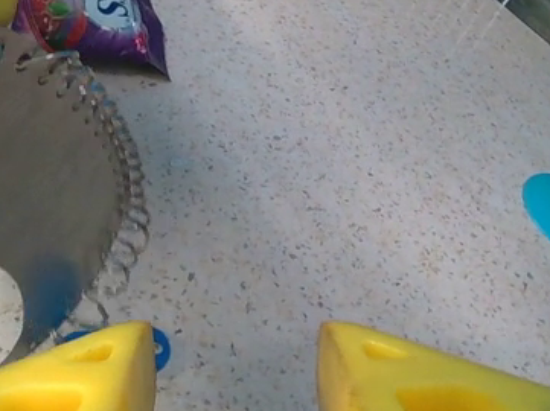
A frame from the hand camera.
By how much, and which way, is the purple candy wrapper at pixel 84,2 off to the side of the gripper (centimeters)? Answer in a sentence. Measured left/right from the fingertips, the purple candy wrapper at pixel 84,2 sits 9.1 centimeters left.
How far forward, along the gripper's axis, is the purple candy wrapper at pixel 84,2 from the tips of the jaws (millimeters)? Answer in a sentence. Depth-wise, along the approach, the purple candy wrapper at pixel 84,2 lies in front of the fingers by 297 millimeters.
